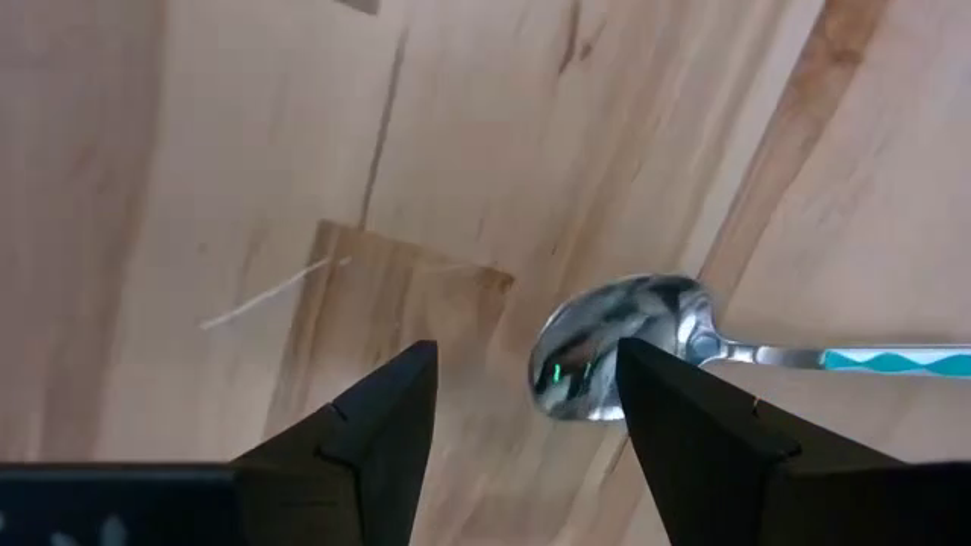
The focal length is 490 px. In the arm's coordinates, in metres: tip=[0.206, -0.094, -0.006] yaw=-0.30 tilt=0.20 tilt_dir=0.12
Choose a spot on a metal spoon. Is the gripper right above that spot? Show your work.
Metal spoon: pixel (616, 364)
Spot straight below the gripper: (525, 350)
Gap right in the image ~ 0.018 m
Gap up in the image ~ -0.001 m
Image right, in the arm's axes = (cos(yaw), sin(yaw)) = (cos(-0.30), sin(-0.30)) = (0.955, -0.296)
Image up, in the arm's axes = (-sin(yaw), cos(yaw)) = (0.296, 0.955)
Move = gap right * image right + gap up * image up = 0.018 * (0.955, -0.296) + (-0.001) * (0.296, 0.955) = (0.017, -0.006) m
Target = tip + move = (0.206, -0.094) + (0.017, -0.006) = (0.223, -0.100) m
Distance to move = sqrt(0.017**2 + (-0.006)**2) = 0.018 m
Lined up (within 0.02 m)? 0.018 < 0.02, so yes
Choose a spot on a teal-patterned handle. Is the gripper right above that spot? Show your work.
Teal-patterned handle: pixel (895, 361)
Spot straight below the gripper: (525, 350)
Gap right in the image ~ 0.103 m
Gap up in the image ~ -0.010 m
Image right, in the arm's axes = (cos(yaw), sin(yaw)) = (cos(-0.30), sin(-0.30)) = (0.955, -0.296)
Image up, in the arm's axes = (-sin(yaw), cos(yaw)) = (0.296, 0.955)
Move = gap right * image right + gap up * image up = 0.103 * (0.955, -0.296) + (-0.010) * (0.296, 0.955) = (0.095, -0.040) m
Target = tip + move = (0.206, -0.094) + (0.095, -0.040) = (0.301, -0.134) m
Distance to move = sqrt(0.095**2 + (-0.040)**2) = 0.103 m
Lined up (within 0.02 m)? 0.103 >= 0.02, so no
